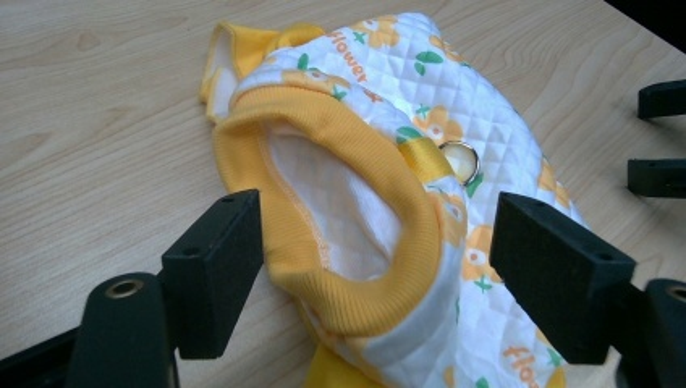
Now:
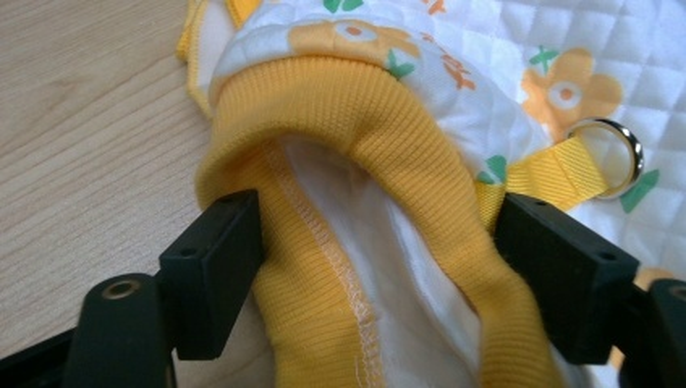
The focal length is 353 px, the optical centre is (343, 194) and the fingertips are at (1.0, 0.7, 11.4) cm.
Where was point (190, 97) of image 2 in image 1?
[206, 121]
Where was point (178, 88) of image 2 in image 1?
[197, 117]
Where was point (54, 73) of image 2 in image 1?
[111, 103]
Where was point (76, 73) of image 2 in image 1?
[126, 104]
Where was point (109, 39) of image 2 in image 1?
[149, 85]
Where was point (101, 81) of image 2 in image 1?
[143, 110]
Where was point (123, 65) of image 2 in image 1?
[159, 101]
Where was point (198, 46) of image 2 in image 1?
[214, 91]
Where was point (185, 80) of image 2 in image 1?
[202, 111]
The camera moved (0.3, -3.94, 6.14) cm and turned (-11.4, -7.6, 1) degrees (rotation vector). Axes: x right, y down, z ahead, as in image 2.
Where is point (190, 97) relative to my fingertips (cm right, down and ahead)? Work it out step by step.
In image 1: (206, 121)
Lens distortion: small
Corrected for the turn = (206, 121) rotated by (11.4, 7.6, -1) degrees = (249, 51)
Disparity in x = 249 - 190 = 59 px
Pixels from centre = 249 - 343 = -94 px
Depth = (focal length · move right - pixels from centre · move ahead) / disparity = (353 · 0.3 - (-94) · 6.14) / 59 = (105.9 - (-577.16)) / 59 = 683.06 / 59 = 11.6 cm
Right of the camera = (x - centre x) · depth / focal length = (190 - 343) · 11.6 / 353 = -5.0 cm
Down from the camera = (y - centre y) · depth / focal length = (97 - 194) · 11.6 / 353 = -3.2 cm
Offset = (right, down, depth) - fingertips = (-5.0, -3.2, 11.6) - (1.0, 0.7, 11.4) = (-6.0, -3.9, 0.2) cm
Would the fingertips close on that exact spot? no
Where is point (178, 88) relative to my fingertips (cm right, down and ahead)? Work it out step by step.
In image 1: (197, 117)
Lens distortion: small
Corrected for the turn = (197, 117) rotated by (11.4, 7.6, -1) degrees = (240, 47)
Disparity in x = 240 - 178 = 62 px
Pixels from centre = 240 - 343 = -103 px
Depth = (focal length · move right - pixels from centre · move ahead) / disparity = (353 · 0.3 - (-103) · 6.14) / 62 = (105.9 - (-632.42)) / 62 = 738.32 / 62 = 11.9 cm
Right of the camera = (x - centre x) · depth / focal length = (178 - 343) · 11.9 / 353 = -5.6 cm
Down from the camera = (y - centre y) · depth / focal length = (88 - 194) · 11.9 / 353 = -3.6 cm
Offset = (right, down, depth) - fingertips = (-5.6, -3.6, 11.9) - (1.0, 0.7, 11.4) = (-6.6, -4.3, 0.5) cm
Would the fingertips close on that exact spot? no
